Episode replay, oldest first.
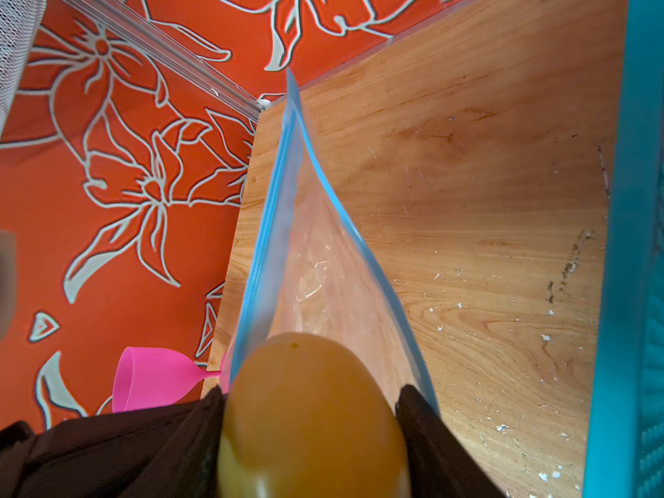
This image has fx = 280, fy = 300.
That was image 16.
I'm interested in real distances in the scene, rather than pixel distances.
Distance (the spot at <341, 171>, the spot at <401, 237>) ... 6 inches
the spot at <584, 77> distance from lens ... 10 inches
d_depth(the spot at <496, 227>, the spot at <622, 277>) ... 5 inches
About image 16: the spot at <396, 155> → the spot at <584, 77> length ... 7 inches
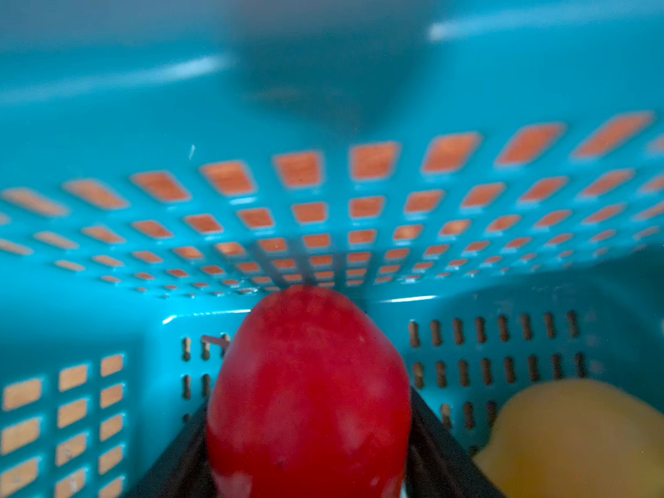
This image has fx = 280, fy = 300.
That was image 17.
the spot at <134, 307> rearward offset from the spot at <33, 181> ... 3 inches
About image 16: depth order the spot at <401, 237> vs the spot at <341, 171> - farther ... the spot at <341, 171>
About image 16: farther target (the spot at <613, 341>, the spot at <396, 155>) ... the spot at <396, 155>
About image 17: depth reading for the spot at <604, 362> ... 5 inches
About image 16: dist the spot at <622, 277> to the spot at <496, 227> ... 5 inches
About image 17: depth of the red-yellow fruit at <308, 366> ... 3 inches
